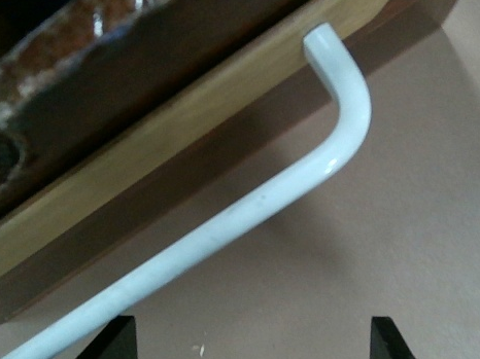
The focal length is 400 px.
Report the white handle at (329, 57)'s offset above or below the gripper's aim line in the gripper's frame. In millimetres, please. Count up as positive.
+101
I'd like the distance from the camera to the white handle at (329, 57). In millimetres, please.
104
